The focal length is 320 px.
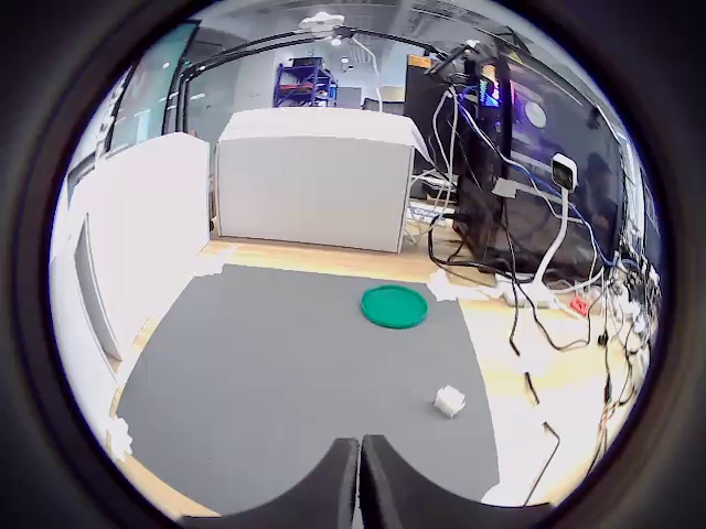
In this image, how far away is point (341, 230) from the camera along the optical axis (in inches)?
20.76

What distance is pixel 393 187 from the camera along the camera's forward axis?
48.1 centimetres

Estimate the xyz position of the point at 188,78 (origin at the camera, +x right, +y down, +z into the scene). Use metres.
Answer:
(-0.353, -0.409, 0.376)

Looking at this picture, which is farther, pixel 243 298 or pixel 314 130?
pixel 314 130

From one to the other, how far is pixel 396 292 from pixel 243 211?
0.999ft

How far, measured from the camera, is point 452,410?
0.24m

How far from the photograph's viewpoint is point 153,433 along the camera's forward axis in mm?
172

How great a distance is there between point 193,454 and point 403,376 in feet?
0.77

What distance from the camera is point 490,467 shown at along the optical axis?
0.616 feet

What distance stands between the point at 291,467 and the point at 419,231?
53.2 cm

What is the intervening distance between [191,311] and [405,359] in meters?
0.27

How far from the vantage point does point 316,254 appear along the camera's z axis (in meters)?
0.51

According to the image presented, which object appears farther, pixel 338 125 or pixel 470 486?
pixel 338 125

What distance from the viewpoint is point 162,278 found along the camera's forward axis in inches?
14.31

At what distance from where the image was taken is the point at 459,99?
0.49 metres

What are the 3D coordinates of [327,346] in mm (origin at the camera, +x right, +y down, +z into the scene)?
(-31, 78, 329)

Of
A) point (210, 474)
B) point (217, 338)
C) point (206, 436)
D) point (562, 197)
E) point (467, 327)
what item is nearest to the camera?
point (210, 474)

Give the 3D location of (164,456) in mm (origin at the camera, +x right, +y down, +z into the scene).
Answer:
(-175, 168, 153)

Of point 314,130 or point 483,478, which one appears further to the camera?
point 314,130

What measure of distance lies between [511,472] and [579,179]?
0.52 metres

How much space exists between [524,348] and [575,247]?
12.22 inches

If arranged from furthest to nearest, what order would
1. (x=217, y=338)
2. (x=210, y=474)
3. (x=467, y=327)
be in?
(x=467, y=327), (x=217, y=338), (x=210, y=474)

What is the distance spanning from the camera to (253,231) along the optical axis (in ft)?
1.77
